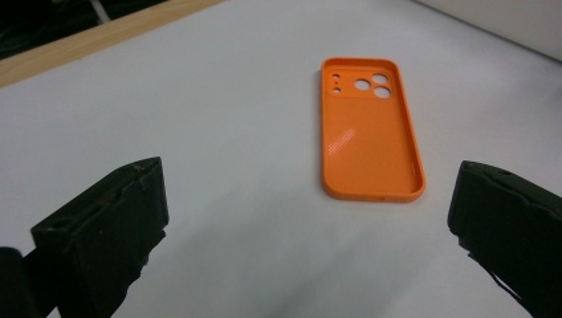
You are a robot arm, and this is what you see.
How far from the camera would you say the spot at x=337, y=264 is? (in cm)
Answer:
18.6 cm
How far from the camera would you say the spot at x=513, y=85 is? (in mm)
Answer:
280 mm
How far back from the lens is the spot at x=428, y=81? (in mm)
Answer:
285 mm
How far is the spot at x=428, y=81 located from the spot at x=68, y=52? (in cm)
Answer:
42.7 cm
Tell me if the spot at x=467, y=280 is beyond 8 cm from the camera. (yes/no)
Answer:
yes
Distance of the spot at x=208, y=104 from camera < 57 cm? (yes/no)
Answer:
yes
